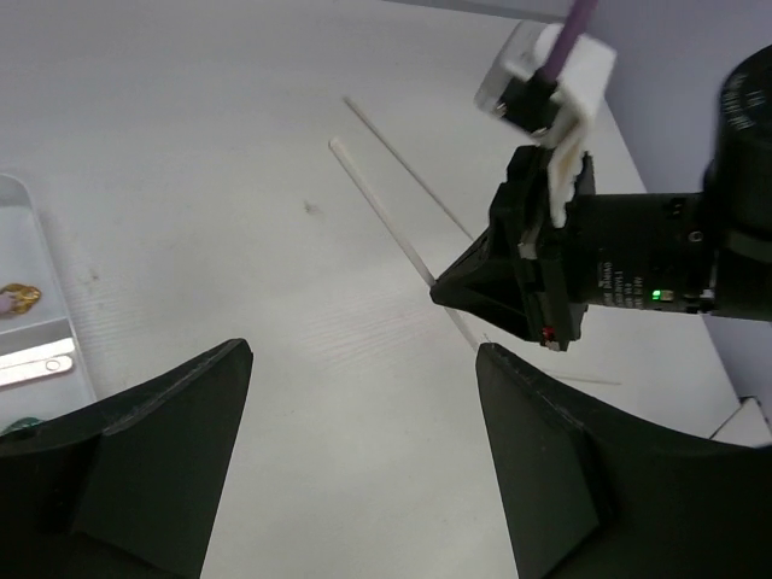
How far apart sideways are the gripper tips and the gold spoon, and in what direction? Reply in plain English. Compared with the fingertips, the gold spoon sits off to the side by 24 centimeters left.
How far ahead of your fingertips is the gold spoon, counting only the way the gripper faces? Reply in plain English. The fingertips would come level with the gold spoon after a forward move of 12 centimeters.
